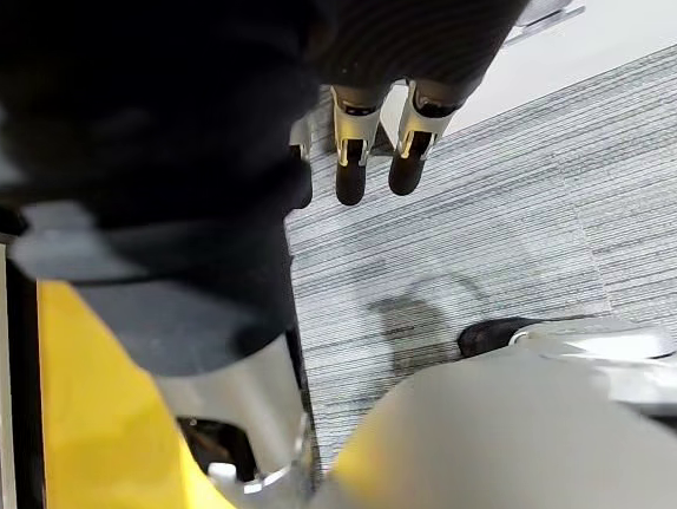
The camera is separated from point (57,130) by 0.036 m.
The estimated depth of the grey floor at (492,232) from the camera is 0.523 m.
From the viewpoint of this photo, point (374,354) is 0.569 m away.
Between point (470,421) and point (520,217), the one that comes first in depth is point (470,421).
